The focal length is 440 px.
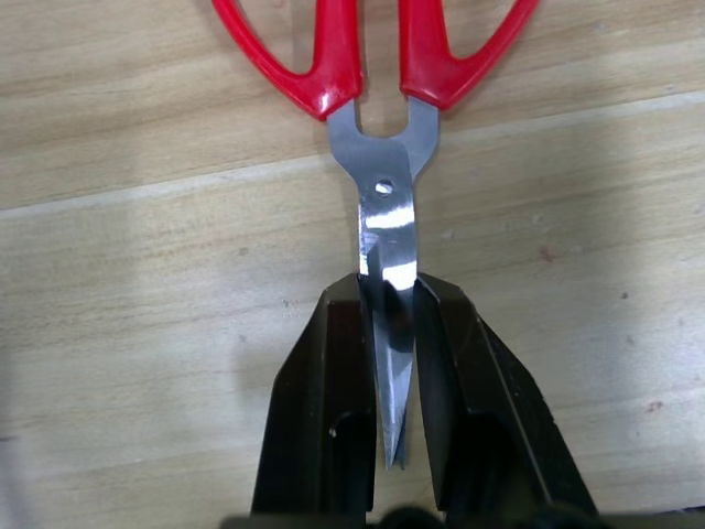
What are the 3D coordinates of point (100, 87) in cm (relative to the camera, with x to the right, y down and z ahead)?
(-6.6, -4.7, 11.3)

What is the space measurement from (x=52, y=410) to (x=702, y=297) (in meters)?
0.17

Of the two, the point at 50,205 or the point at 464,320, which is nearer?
the point at 464,320

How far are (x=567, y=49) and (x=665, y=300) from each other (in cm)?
6.8

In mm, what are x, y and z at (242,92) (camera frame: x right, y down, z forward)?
(-27, -44, 109)

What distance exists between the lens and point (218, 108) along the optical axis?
109 mm

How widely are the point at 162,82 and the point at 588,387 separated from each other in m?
0.14

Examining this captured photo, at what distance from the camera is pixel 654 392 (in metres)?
0.11

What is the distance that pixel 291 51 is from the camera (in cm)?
10.6

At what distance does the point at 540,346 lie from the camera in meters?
0.11

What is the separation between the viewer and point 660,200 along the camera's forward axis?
0.11 meters

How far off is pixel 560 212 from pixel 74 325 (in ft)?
0.42

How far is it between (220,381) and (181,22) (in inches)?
3.69

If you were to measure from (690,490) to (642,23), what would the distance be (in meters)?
0.12

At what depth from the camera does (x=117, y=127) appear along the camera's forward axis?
0.11 m

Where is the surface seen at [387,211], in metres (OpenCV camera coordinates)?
(0.009, -0.014, 0.109)

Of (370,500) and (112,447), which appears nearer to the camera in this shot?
(370,500)

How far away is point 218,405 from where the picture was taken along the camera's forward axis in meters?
0.11

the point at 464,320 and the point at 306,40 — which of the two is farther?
the point at 306,40

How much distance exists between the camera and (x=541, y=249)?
10.6cm

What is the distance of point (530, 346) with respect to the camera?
0.348 ft
